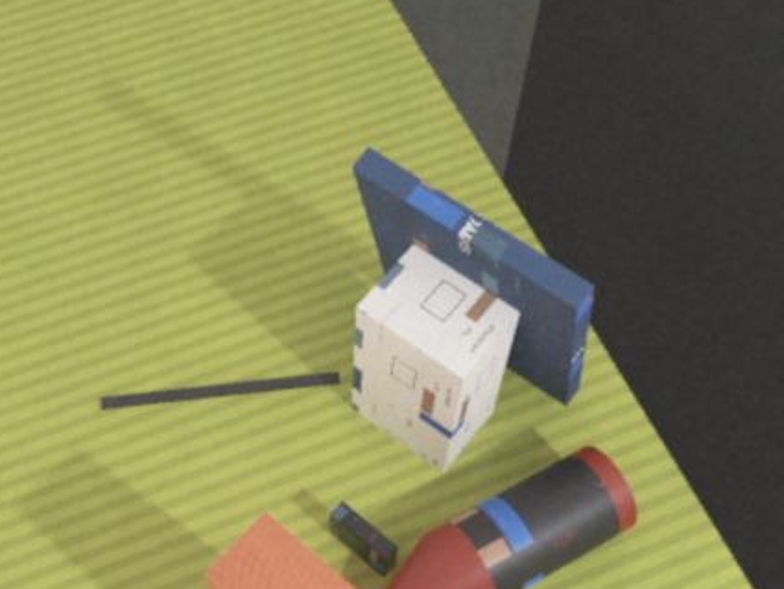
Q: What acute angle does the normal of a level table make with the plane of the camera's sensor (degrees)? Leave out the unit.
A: 58
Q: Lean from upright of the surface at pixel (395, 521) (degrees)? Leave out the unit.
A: 90
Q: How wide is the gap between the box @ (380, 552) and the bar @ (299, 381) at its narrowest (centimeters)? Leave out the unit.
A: 11
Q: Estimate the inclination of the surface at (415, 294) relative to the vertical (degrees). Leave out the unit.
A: 90
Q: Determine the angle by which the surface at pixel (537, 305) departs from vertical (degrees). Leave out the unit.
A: 15
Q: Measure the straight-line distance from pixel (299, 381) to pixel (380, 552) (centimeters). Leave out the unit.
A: 16
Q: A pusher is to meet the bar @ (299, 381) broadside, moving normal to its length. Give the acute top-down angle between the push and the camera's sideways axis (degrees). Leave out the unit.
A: 77
